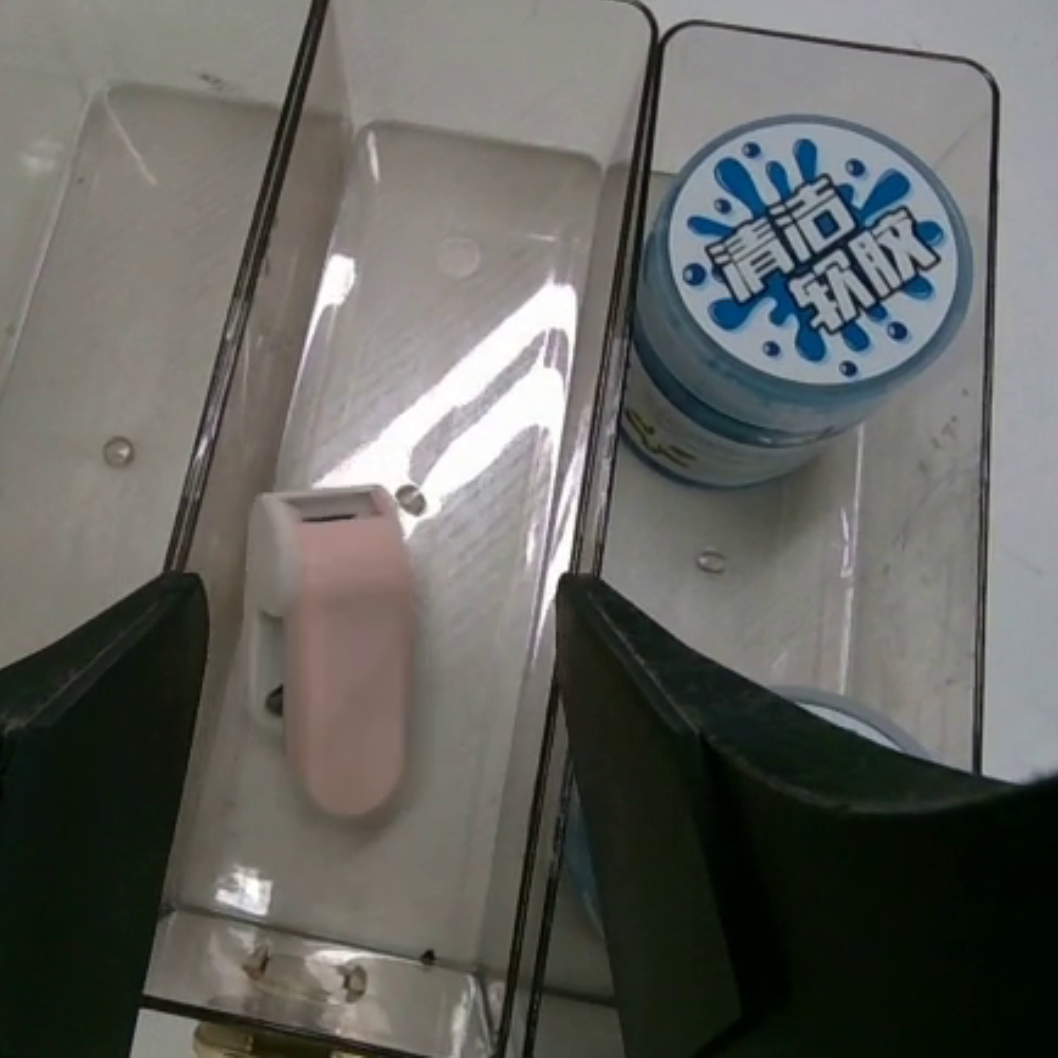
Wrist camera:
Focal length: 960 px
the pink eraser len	2.8 inches
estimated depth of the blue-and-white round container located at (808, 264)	7.5 inches
